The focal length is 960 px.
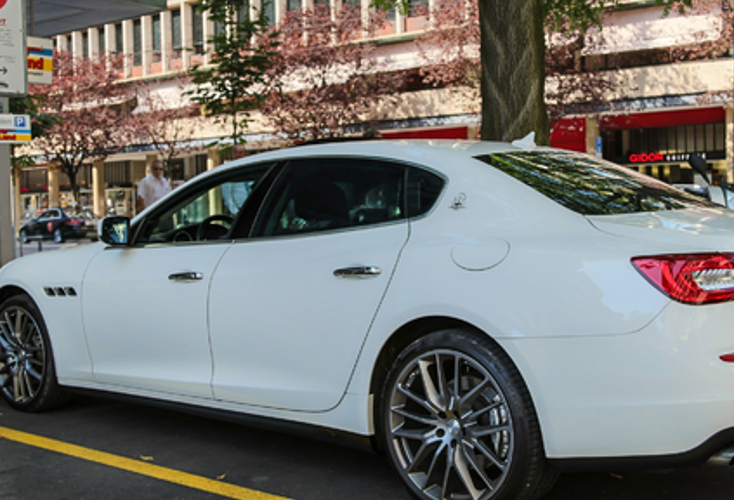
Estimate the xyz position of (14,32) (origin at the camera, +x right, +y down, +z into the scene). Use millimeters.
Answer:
(-3159, -1956, 8736)

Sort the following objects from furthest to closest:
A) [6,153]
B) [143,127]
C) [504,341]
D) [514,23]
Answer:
1. [143,127]
2. [6,153]
3. [514,23]
4. [504,341]

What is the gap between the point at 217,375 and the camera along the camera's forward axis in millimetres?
4611

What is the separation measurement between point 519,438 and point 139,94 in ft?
152

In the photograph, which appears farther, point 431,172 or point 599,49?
point 599,49

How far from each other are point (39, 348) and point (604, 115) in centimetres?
3055

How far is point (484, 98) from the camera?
8.47m

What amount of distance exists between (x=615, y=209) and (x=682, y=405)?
0.93 m

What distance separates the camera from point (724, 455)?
3.30 meters

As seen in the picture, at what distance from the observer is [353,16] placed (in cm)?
3802

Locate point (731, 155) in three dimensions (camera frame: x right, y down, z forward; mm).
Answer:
(12292, -3191, 32120)

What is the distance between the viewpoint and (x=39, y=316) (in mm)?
5757

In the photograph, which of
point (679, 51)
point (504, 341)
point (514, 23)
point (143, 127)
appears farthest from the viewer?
point (143, 127)

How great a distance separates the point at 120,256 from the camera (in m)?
5.32

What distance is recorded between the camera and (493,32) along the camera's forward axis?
8.37m

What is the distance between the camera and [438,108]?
37.6 meters

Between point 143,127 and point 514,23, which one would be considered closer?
point 514,23

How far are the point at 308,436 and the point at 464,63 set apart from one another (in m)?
30.3

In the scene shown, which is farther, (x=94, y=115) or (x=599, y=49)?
(x=94, y=115)

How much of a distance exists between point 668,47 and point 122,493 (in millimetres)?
31049

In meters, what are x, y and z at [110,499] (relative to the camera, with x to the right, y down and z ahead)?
(-1.10, 1.07, 4.19)

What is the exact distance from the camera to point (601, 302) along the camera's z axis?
3.37 meters

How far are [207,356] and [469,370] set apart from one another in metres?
1.48
